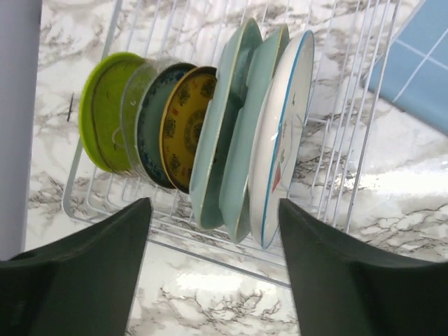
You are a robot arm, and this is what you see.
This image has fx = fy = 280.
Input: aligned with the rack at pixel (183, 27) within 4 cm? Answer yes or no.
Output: no
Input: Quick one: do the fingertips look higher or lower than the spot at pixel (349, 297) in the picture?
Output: higher
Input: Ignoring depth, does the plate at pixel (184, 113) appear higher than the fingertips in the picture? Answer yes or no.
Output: yes
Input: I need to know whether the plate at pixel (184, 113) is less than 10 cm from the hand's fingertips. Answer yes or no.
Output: no
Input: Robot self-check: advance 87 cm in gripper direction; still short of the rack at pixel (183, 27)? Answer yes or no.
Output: no
